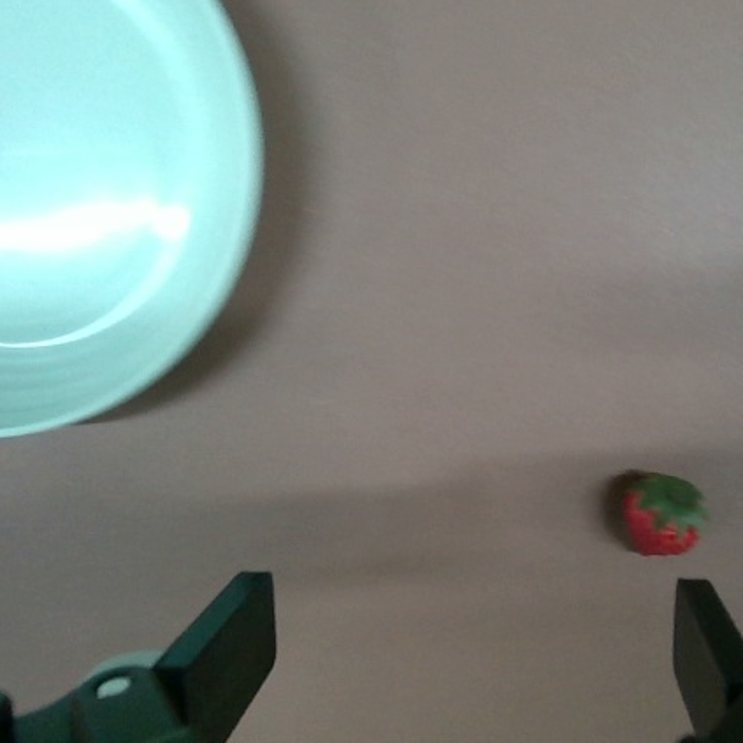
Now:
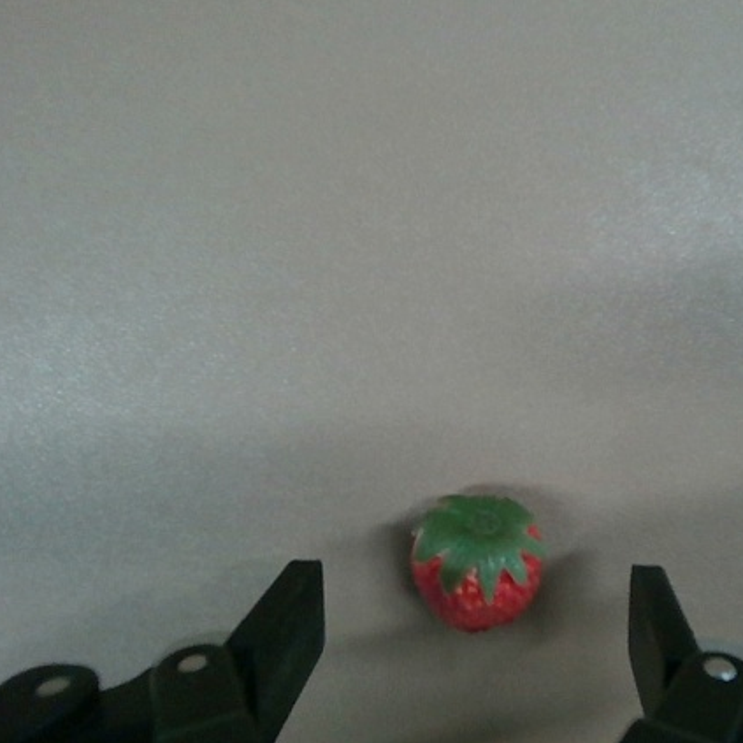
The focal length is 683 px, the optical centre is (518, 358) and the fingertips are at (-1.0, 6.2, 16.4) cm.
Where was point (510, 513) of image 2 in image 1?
[692, 491]
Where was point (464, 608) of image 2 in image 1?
[664, 543]
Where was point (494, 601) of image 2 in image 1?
[682, 541]
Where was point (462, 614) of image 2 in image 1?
[661, 546]
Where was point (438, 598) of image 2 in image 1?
[644, 534]
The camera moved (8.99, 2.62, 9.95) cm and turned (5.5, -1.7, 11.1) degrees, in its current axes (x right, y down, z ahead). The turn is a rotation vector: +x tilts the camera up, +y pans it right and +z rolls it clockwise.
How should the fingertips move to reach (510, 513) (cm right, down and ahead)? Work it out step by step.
In image 1: (692, 491)
Lens distortion: small
Without the rotation = (692, 491) rotated by (-5.5, 1.7, -11.1) degrees = (747, 522)
Shift in x = 747 - 510 = 237 px
Pixels from centre = 747 - 518 = 229 px
Depth = (focal length * move right - pixels from centre * move ahead) / shift = (683 * 8.99 - 229 * 9.95) / 237 = (6140.17 - 2278.55) / 237 = 3861.62 / 237 = 16.3 cm
Right of the camera = (x - centre x) * depth / focal length = (510 - 518) * 16.3 / 683 = -0.2 cm
Down from the camera = (y - centre y) * depth / focal length = (513 - 358) * 16.3 / 683 = 3.7 cm
From the fingertips = (right, down, depth) - fingertips = (-0.2, 3.7, 16.3) - (-1.0, 6.2, 16.4) = (0.8, -2.5, -0.1) cm
Would closing now pinch that exact spot? no
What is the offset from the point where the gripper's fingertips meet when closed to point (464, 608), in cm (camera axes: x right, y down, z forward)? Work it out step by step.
In image 1: (664, 543)
Lens distortion: small
Without the rotation = (664, 543) rotated by (-5.5, 1.7, -11.1) degrees = (731, 582)
Shift in x = 731 - 464 = 267 px
Pixels from centre = 731 - 518 = 213 px
Depth = (focal length * move right - pixels from centre * move ahead) / shift = (683 * 8.99 - 213 * 9.95) / 267 = (6140.17 - 2119.35) / 267 = 4020.82 / 267 = 15.1 cm
Right of the camera = (x - centre x) * depth / focal length = (464 - 518) * 15.1 / 683 = -1.2 cm
Down from the camera = (y - centre y) * depth / focal length = (608 - 358) * 15.1 / 683 = 5.5 cm
From the fingertips = (right, down, depth) - fingertips = (-1.2, 5.5, 15.1) - (-1.0, 6.2, 16.4) = (-0.2, -0.7, -1.3) cm
Would closing now pinch that exact spot? yes
